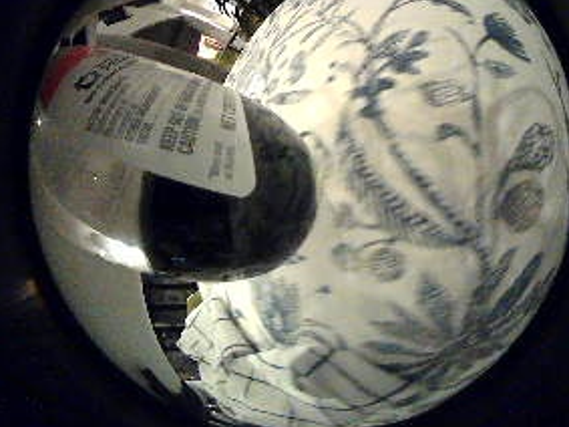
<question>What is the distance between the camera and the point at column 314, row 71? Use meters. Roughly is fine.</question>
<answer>About 0.08 m.</answer>
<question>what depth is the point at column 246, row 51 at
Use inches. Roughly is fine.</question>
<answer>It's 9 in away.</answer>
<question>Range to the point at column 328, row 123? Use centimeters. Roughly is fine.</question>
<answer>Its depth is about 8 cm.</answer>
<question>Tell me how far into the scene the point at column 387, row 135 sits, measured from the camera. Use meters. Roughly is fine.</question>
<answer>The depth is 0.05 m.</answer>
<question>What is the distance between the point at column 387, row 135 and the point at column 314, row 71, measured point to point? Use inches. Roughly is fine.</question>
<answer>Around 3 in, point to point.</answer>
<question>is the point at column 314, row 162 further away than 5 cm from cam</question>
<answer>yes</answer>
